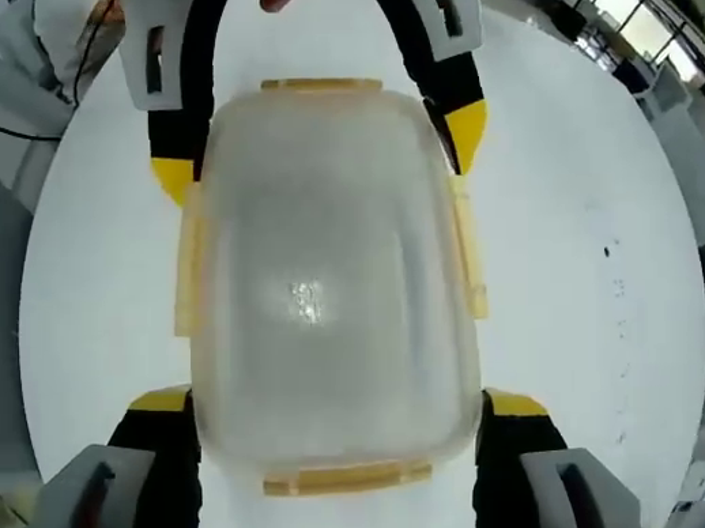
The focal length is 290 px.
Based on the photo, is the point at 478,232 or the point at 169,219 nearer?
the point at 169,219

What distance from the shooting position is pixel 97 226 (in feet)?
0.529

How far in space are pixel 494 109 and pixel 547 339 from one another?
22.1 cm

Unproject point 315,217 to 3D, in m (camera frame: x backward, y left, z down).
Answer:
(-0.180, 0.023, -0.030)

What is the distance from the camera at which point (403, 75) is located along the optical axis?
23.3cm

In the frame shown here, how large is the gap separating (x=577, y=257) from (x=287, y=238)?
0.814ft

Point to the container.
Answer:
[321, 290]

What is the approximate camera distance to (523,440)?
7.7 cm

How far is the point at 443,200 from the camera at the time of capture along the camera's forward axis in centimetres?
18.4

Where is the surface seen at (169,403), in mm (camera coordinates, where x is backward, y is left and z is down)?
(-97, 79, 61)

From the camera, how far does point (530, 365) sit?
0.174 metres

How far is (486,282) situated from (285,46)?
0.944ft

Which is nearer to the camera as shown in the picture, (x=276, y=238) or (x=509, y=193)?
(x=276, y=238)

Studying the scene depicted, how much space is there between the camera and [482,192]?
0.673 feet

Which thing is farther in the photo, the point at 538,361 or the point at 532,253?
the point at 532,253

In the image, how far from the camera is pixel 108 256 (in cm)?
15.7

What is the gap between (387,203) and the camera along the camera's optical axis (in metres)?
0.186

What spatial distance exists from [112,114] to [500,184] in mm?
379
